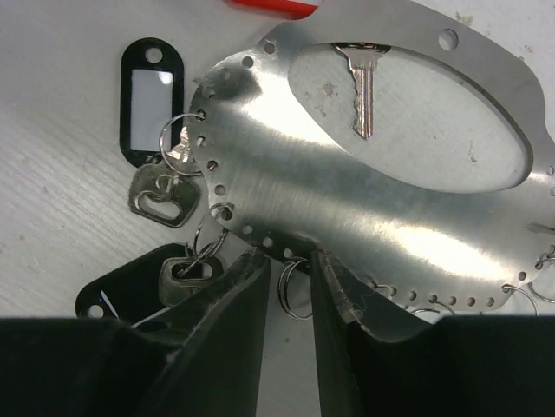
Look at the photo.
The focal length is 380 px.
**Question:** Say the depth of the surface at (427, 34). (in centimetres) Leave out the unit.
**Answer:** 15.4

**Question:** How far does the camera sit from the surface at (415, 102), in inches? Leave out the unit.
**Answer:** 6.2

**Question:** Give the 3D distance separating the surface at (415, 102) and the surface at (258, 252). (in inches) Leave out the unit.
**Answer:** 3.6

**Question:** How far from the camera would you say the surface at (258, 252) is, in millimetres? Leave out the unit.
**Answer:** 134

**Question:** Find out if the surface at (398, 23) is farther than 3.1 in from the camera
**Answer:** Yes.

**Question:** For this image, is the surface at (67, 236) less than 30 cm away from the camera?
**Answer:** Yes.

